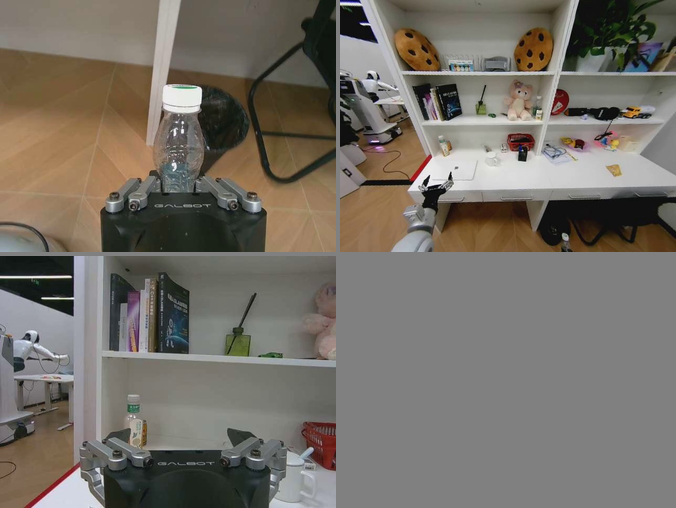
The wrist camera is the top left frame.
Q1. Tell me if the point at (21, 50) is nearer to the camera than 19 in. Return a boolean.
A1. false

